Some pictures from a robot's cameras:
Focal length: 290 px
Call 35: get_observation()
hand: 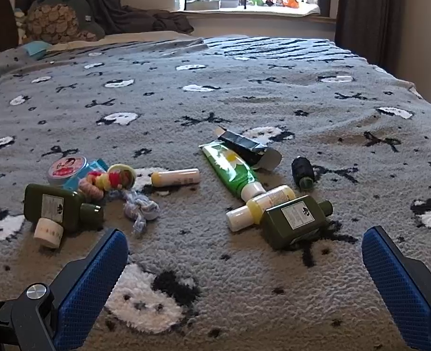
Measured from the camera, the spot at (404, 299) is 7.3 centimeters away.
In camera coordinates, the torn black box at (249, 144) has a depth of 41.9 centimeters.
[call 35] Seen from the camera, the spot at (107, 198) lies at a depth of 38.0 centimeters.
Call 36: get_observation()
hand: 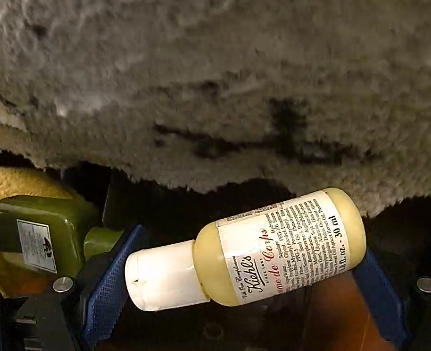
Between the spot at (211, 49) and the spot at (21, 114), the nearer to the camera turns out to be the spot at (211, 49).
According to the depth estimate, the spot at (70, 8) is 6.3 centimeters from the camera.
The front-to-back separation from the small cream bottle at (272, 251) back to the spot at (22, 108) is 5.4 centimeters.
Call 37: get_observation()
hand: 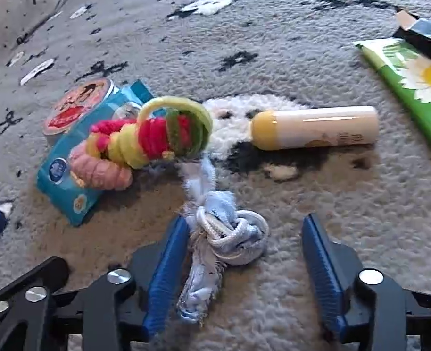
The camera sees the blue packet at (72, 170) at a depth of 14.2 centimeters.
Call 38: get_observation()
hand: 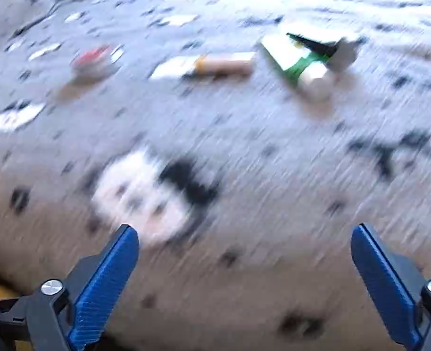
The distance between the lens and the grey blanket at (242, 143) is 21.5 centimeters.
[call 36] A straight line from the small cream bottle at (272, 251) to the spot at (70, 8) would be 9.1 centimeters long.
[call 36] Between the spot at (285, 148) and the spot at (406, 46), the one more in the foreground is the spot at (406, 46).
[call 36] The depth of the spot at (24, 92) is 11.8 centimeters.
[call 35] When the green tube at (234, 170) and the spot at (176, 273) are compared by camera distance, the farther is the green tube at (234, 170).
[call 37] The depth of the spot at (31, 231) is 17.0 centimeters.
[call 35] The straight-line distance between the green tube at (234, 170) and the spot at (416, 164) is 31.1 centimeters.
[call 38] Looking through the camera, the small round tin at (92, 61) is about 32.4 centimeters away.
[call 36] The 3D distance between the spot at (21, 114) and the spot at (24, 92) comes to 3.6 centimeters.
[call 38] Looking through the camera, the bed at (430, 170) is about 16.6 centimeters away.
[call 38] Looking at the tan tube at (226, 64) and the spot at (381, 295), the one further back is the tan tube at (226, 64).
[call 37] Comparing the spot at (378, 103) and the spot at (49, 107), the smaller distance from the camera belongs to the spot at (378, 103).
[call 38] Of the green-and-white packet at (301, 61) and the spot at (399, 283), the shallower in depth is the spot at (399, 283).
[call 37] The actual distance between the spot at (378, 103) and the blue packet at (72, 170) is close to 17.7 centimeters.
